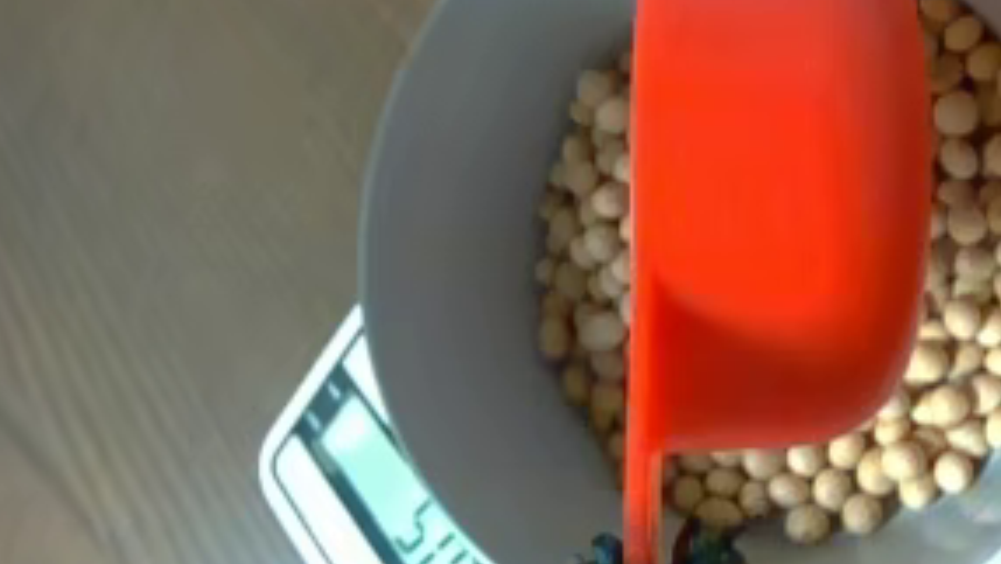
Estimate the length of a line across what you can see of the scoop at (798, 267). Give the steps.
Physical size ≈ 2.8 cm
Edges: (631, 264), (922, 270)
Apparent size = √((922 − 631)² + (270 − 264)²) = 291 px
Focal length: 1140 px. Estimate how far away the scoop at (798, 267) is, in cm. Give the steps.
Depth = focal length × physical size ÷ apparent size = 1140 × 2.8 ÷ 291 = 11.0 cm
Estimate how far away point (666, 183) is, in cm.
10.5
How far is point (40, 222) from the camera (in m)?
0.354
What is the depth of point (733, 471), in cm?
19.4
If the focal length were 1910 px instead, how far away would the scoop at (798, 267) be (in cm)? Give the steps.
Depth = focal length × physical size ÷ apparent size = 1910 × 2.8 ÷ 291 = 18.4 cm
